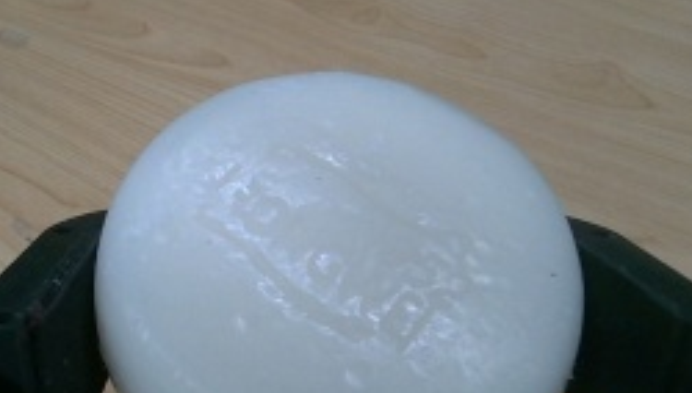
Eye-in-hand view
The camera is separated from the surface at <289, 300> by 7.1 cm.
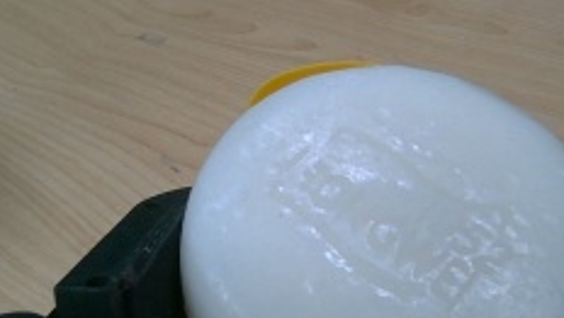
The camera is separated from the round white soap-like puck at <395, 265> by 7.0 cm.
